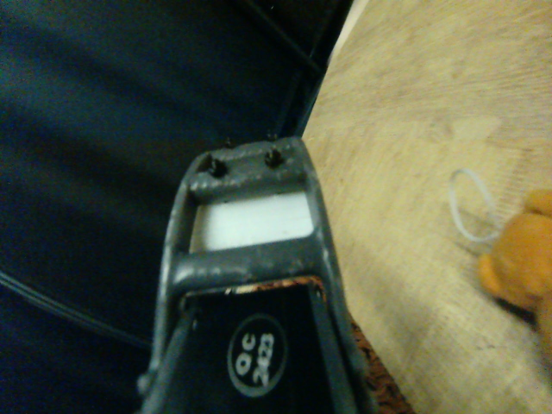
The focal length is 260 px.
Depth of the surface at <394, 209> from the viewer, in centimetres? Answer in a sentence.
Answer:
The image puts the surface at <394, 209> at a depth of 25.0 centimeters.
does the surface at <245, 126> sit closer to the lens than the surface at <486, 109> does
Answer:
No.
How far away from the viewer does the surface at <149, 188> sit, in centimetres? Answer in a sentence.
Answer:
The distance between the lens and the surface at <149, 188> is 69.5 centimeters.
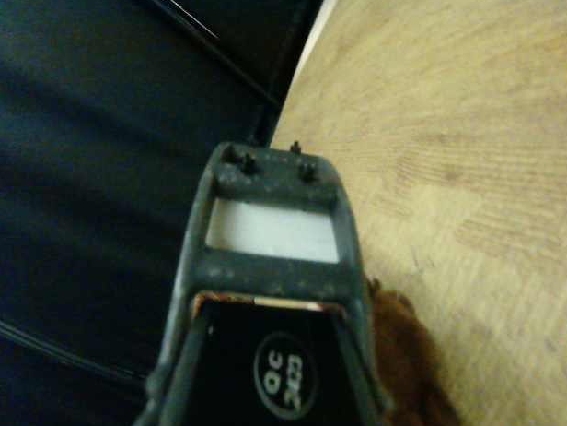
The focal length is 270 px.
Depth of the surface at <164, 173> from the viewer, in centimetres? Answer in a sentence.
Answer:
The image puts the surface at <164, 173> at a depth of 73.6 centimeters.
does the surface at <261, 126> sit closer to the lens than the surface at <178, 72> does
Answer:
No.
How far away from the viewer does the surface at <204, 106> sit, in centimetres? Answer in a sentence.
Answer:
The distance between the lens and the surface at <204, 106> is 76.0 centimeters.
